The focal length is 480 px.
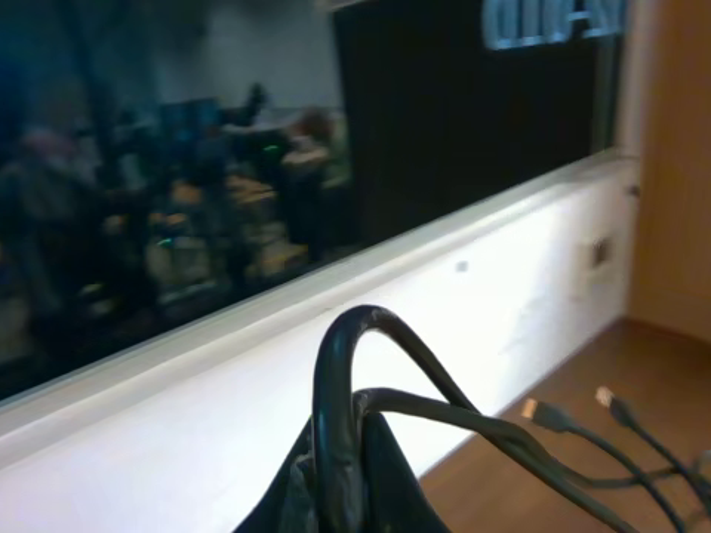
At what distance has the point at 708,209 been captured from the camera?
0.941m

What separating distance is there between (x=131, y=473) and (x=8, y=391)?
5.28 inches

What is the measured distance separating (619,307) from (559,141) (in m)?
0.469

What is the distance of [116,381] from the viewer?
0.445 meters

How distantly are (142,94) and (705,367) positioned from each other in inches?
42.23

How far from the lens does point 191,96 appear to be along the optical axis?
48.2 cm

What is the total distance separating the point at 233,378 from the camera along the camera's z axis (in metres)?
0.507

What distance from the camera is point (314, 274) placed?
597 millimetres

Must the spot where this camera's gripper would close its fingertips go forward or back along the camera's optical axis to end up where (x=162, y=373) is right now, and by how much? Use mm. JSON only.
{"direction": "forward", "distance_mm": 367}

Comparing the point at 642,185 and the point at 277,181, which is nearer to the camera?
the point at 277,181

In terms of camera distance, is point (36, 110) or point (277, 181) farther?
point (277, 181)

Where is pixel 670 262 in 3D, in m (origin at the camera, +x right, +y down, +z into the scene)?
(0.683, -0.008, 1.033)

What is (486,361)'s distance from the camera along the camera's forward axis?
31.94 inches

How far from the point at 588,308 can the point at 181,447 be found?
0.861 m

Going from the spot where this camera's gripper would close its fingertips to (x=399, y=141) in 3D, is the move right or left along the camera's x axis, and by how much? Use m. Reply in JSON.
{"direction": "right", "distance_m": 0.060}

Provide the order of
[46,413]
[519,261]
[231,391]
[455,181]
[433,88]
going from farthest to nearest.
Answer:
[519,261] > [455,181] > [433,88] > [231,391] > [46,413]

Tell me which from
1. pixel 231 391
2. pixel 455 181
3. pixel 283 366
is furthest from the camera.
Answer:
pixel 455 181

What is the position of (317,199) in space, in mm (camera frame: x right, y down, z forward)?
(-46, -83, 594)

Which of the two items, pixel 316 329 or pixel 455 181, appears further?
pixel 455 181

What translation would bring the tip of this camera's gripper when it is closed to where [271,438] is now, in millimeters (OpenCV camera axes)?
(-97, 167, 464)

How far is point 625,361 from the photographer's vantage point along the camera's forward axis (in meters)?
0.980

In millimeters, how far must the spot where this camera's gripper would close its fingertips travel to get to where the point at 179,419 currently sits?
438

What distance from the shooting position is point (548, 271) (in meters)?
0.872

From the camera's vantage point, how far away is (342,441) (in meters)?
0.072

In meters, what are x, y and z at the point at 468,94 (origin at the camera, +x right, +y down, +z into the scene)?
(0.169, -0.257, 0.715)

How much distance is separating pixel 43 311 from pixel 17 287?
0.031 m
